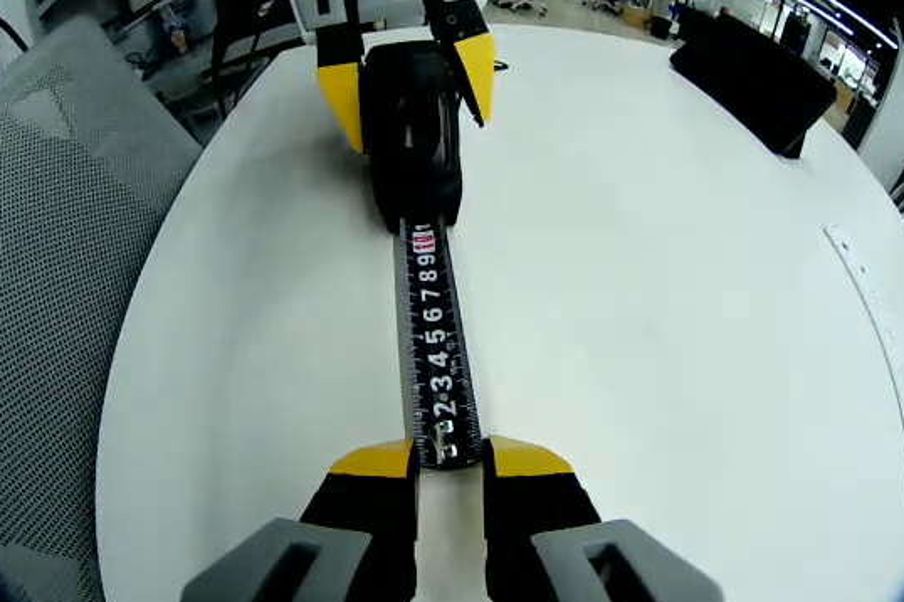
- For the black numbered blade, is its width over 10 mm? Answer yes or no.
= Yes
